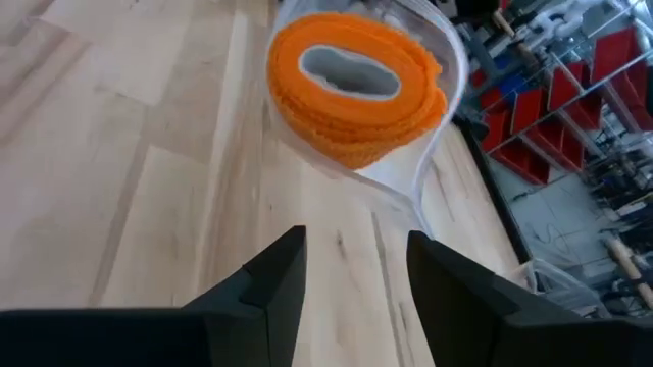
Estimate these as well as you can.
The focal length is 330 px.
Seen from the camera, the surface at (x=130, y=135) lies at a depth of 224 mm.
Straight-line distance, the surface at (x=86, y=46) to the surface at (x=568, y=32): 3456 mm.
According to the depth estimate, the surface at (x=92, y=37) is 245 mm from the camera.
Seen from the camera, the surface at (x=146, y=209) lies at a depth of 206 mm.
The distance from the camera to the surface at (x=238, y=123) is 297 mm.
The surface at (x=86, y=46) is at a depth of 238 mm.
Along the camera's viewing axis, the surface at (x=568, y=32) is 2688 mm out.
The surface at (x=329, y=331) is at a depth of 245 mm.
